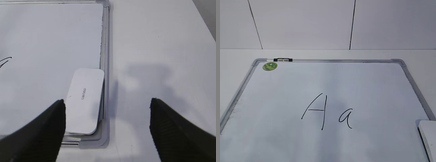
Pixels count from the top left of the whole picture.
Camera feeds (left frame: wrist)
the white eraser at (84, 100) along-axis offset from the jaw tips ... 15.1 cm.
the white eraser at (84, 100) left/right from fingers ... Left by 3.7 cm.
